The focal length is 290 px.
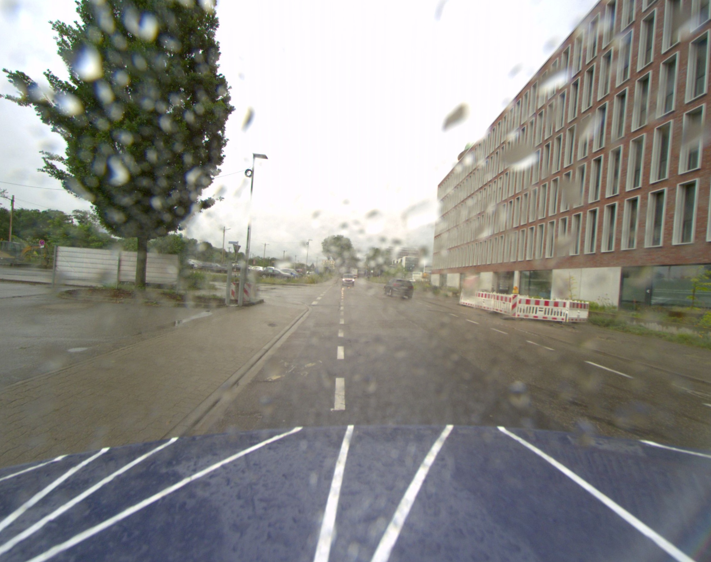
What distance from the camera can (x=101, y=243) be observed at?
3088cm

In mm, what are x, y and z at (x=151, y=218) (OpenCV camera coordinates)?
(-7132, -2164, 10104)

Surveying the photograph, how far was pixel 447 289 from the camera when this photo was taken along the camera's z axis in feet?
115

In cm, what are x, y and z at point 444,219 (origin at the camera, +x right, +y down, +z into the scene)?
(1622, -1128, 5383)

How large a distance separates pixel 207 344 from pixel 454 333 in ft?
21.5

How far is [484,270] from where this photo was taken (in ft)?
116

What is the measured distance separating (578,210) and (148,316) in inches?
1008

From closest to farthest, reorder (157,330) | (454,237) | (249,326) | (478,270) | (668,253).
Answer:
1. (157,330)
2. (249,326)
3. (668,253)
4. (478,270)
5. (454,237)

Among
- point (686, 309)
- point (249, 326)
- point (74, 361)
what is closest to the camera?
point (74, 361)

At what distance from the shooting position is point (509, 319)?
13542 millimetres

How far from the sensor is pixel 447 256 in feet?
166

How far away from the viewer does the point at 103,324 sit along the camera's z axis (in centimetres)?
696

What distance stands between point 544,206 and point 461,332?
21932 millimetres

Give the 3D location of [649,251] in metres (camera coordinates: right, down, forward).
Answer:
(15.27, -1.52, 15.50)

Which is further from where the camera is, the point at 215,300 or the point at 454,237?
the point at 454,237

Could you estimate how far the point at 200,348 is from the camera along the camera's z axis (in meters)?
5.73

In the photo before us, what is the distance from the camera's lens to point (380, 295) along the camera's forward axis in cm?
2226

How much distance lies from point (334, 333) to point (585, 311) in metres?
13.2

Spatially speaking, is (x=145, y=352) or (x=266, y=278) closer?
(x=145, y=352)

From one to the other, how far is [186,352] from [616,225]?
22.6 metres

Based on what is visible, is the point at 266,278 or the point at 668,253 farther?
the point at 266,278

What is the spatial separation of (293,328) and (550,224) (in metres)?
23.6

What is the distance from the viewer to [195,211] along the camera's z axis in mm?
10827
